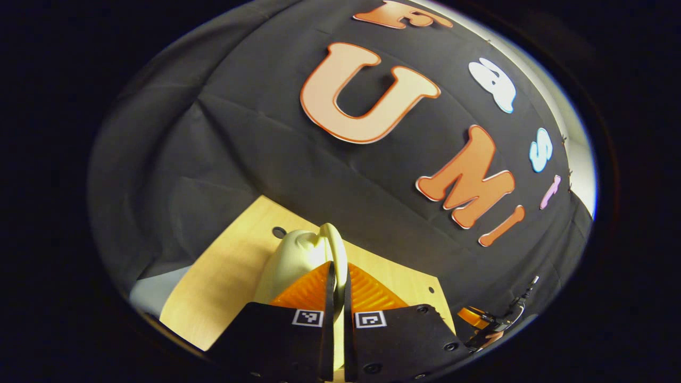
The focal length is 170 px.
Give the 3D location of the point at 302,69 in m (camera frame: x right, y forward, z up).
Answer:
(-0.101, 0.334, 0.383)

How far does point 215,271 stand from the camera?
320mm

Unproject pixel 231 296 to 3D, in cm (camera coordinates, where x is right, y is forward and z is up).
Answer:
(-27.3, 28.9, -29.3)

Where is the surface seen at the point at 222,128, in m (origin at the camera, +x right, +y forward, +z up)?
(-0.422, 0.461, 0.266)

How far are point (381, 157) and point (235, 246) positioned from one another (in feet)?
1.752

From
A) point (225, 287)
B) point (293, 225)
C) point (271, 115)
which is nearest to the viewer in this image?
point (225, 287)

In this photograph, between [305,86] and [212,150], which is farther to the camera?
[212,150]

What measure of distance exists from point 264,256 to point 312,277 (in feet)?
1.443

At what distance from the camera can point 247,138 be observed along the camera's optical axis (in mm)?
479

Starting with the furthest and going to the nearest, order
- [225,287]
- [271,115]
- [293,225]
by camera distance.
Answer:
[293,225]
[271,115]
[225,287]

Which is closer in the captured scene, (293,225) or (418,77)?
(418,77)

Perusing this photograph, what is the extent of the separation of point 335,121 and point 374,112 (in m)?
0.104

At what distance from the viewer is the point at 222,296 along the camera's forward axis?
27.1 cm

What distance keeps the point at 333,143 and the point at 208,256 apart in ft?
1.694

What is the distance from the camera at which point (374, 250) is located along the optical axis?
710 mm

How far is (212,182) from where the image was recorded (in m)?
0.570

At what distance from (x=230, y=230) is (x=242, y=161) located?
0.922ft

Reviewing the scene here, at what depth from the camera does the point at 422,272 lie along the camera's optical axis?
799 mm

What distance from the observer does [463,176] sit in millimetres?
438

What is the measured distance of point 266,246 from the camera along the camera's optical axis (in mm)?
505

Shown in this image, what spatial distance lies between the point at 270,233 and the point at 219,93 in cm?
60.3

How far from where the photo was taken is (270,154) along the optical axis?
50.9 centimetres
